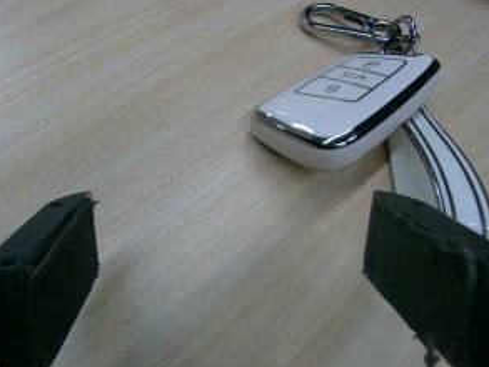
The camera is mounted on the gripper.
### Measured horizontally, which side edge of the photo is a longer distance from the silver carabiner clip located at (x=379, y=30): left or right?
Left.

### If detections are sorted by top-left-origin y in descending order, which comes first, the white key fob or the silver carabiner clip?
The white key fob.

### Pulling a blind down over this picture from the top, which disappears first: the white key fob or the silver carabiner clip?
The silver carabiner clip.

